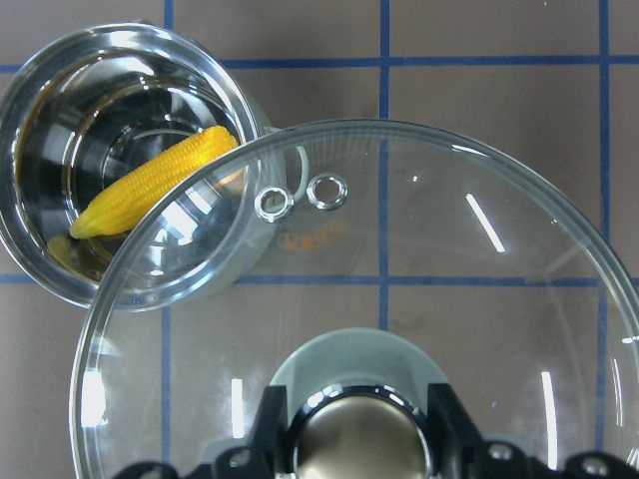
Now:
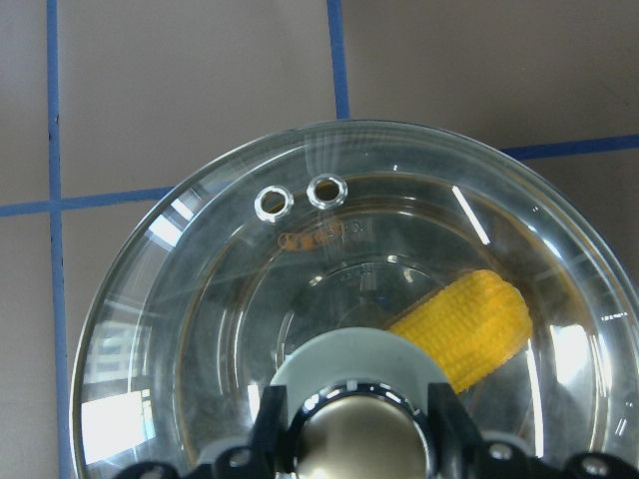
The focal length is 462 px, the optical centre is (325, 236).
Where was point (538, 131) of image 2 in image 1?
[294, 48]
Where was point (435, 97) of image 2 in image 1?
[230, 17]
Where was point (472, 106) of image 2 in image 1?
[254, 26]
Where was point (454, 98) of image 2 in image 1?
[243, 19]
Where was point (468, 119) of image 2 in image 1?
[250, 34]
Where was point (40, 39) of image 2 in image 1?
out of view
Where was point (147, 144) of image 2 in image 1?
[28, 29]
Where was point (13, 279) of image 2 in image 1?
out of view
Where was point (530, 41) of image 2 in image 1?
out of view
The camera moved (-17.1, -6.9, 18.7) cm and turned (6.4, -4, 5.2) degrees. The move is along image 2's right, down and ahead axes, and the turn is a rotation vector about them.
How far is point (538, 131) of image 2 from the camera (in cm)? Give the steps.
Match in image 1: (294, 48)
Lens distortion: small
With the camera's turn undone = (294, 48) rotated by (-6.4, 4, -5.2) degrees = (313, 108)
Shift in x = 313 − 538 = -225 px
Pixels from centre = 313 − 325 = -12 px
Depth = (focal length × move right − pixels from centre × move ahead) / shift = (462 × (-17.1) − (-12) × 18.7) / (-225) = (-7900.2 − (-224.4)) / (-225) = -7675.8 / (-225) = 34.1 cm
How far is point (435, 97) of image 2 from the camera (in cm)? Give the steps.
Match in image 1: (230, 17)
Lens distortion: small
With the camera's turn undone = (230, 17) rotated by (-6.4, 4, -5.2) degrees = (251, 87)
Shift in x = 251 − 435 = -184 px
Pixels from centre = 251 − 325 = -74 px
Depth = (focal length × move right − pixels from centre × move ahead) / shift = (462 × (-17.1) − (-74) × 18.7) / (-184) = (-7900.2 − (-1383.8)) / (-184) = -6516.4 / (-184) = 35.4 cm
